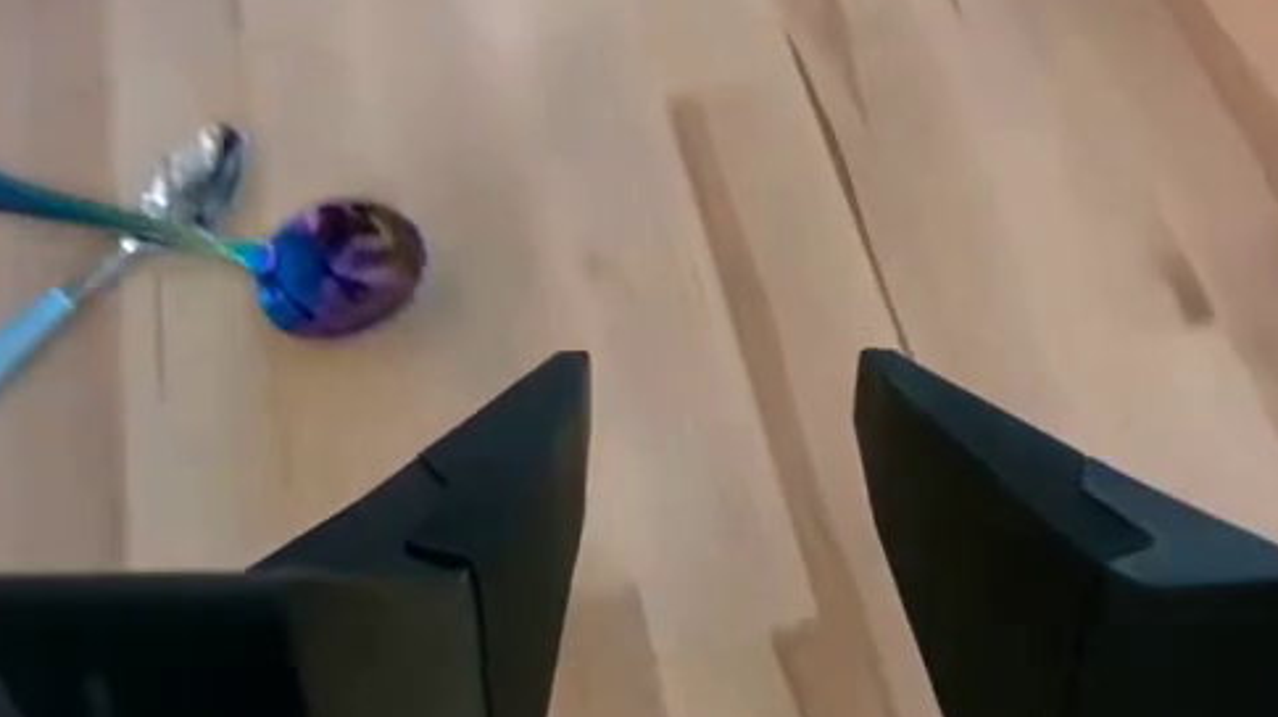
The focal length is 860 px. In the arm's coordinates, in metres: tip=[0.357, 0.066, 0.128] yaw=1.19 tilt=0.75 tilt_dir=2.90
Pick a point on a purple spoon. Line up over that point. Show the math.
Purple spoon: at (325, 267)
Spot straight below the gripper: (765, 510)
Gap right in the image ~ -0.123 m
Gap up in the image ~ 0.065 m
Image right, in the arm's axes = (cos(yaw), sin(yaw)) = (cos(1.19), sin(1.19)) = (0.372, 0.928)
Image up, in the arm's axes = (-sin(yaw), cos(yaw)) = (-0.928, 0.372)
Move = gap right * image right + gap up * image up = -0.123 * (0.372, 0.928) + 0.065 * (-0.928, 0.372) = (-0.106, -0.090) m
New position = tip + move = (0.357, 0.066) + (-0.106, -0.090) = (0.251, -0.024) m
Distance to move = sqrt((-0.106)**2 + (-0.090)**2) = 0.139 m
Lined up already (within 0.02 m)? 0.139 >= 0.02, so no
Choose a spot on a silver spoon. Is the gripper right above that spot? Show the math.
Silver spoon: at (180, 180)
Spot straight below the gripper: (765, 510)
Gap right in the image ~ -0.181 m
Gap up in the image ~ 0.100 m
Image right, in the arm's axes = (cos(yaw), sin(yaw)) = (cos(1.19), sin(1.19)) = (0.372, 0.928)
Image up, in the arm's axes = (-sin(yaw), cos(yaw)) = (-0.928, 0.372)
Move = gap right * image right + gap up * image up = -0.181 * (0.372, 0.928) + 0.100 * (-0.928, 0.372) = (-0.160, -0.131) m
New position = tip + move = (0.357, 0.066) + (-0.160, -0.131) = (0.197, -0.065) m
Distance to move = sqrt((-0.160)**2 + (-0.131)**2) = 0.207 m
Lined up (within 0.02 m)? 0.207 >= 0.02, so no
